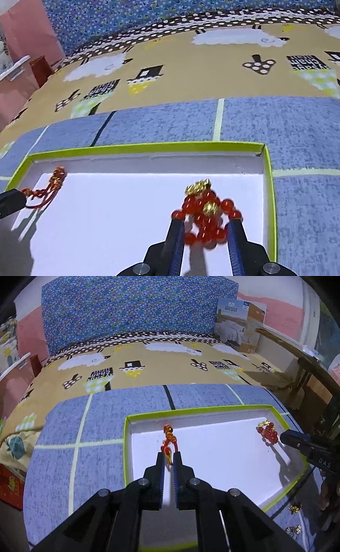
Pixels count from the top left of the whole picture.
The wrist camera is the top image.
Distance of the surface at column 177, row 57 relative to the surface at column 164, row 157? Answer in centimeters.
54.1 centimeters
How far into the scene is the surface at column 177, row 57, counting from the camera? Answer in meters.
0.661 meters
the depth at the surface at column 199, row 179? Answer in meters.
0.184 meters
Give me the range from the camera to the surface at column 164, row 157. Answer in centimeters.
19.0 centimeters
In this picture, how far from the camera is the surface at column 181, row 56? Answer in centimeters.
66.0 centimeters
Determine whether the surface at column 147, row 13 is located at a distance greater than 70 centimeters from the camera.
yes
